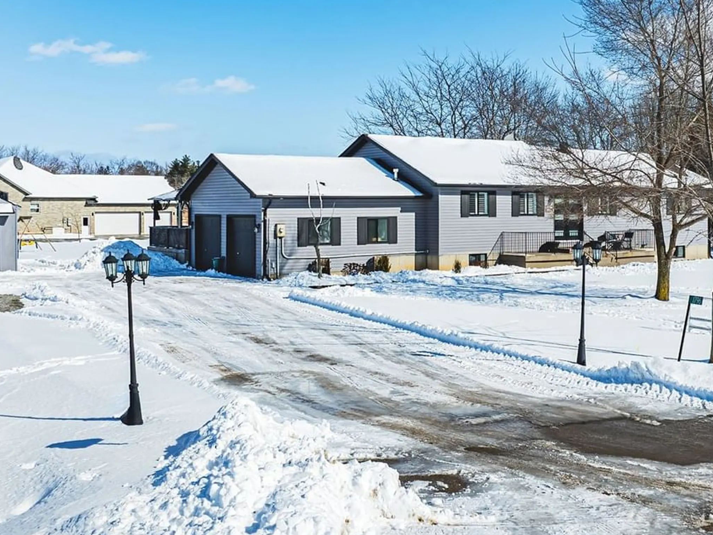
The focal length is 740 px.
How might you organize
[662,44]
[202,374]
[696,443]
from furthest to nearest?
[662,44]
[202,374]
[696,443]

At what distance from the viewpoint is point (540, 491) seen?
24.9ft

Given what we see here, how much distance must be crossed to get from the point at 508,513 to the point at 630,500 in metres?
1.29

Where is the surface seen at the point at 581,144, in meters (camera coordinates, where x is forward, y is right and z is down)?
(20.87, 6.60, -3.60)

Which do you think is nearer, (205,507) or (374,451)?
(205,507)

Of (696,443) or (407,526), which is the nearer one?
(407,526)

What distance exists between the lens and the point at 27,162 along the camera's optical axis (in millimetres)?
69361

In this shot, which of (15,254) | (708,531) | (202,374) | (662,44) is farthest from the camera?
(15,254)

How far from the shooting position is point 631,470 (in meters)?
8.13

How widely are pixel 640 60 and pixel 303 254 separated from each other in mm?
15144

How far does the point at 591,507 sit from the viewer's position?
23.4 ft

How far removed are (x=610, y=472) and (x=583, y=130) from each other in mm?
14969

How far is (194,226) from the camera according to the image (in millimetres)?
33842

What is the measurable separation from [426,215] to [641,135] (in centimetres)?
1343

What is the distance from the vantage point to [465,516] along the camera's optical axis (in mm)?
7025

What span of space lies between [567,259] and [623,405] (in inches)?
885

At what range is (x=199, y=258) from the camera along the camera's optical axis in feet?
110

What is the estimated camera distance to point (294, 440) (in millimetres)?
8052

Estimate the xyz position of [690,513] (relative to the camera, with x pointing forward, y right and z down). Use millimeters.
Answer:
(6934, 3164, 2329)

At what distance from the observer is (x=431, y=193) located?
31.3 meters

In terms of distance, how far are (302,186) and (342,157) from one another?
5.71m

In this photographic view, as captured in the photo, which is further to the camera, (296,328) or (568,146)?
(568,146)

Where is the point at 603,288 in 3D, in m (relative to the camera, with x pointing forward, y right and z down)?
(24.36, 8.33, 0.71)
